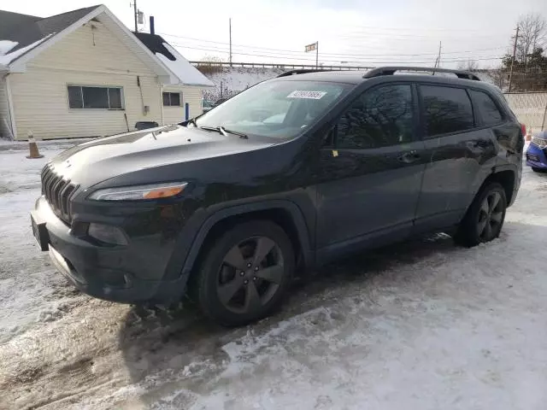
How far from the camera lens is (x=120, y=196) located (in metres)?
2.41

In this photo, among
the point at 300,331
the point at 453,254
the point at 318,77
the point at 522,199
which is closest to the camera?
the point at 300,331

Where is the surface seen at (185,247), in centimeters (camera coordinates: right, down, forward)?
(-53, 26, 257)

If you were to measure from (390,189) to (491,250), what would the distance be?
5.90 ft

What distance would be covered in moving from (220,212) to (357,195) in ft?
3.92

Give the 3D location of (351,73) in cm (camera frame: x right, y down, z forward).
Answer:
(69, -116, 375)

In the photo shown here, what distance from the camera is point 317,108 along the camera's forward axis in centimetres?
329

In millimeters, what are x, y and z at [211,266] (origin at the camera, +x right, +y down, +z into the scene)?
(-394, 389, 2711)

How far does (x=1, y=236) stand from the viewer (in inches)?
184

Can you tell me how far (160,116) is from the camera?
1909 cm

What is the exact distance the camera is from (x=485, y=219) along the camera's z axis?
15.4 ft

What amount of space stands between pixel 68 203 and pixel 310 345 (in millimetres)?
1764

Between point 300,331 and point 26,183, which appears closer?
point 300,331

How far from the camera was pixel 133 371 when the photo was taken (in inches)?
101

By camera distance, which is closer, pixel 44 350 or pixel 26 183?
pixel 44 350

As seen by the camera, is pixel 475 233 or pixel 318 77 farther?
pixel 475 233

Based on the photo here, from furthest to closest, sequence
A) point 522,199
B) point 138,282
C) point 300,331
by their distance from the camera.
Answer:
point 522,199
point 300,331
point 138,282

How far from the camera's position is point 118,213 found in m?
2.38

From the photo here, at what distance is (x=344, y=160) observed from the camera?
3193mm

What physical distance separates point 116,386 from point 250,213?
131cm

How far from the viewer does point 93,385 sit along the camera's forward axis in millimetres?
2441

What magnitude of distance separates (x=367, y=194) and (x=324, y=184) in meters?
0.47

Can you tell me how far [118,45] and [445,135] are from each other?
1595 centimetres
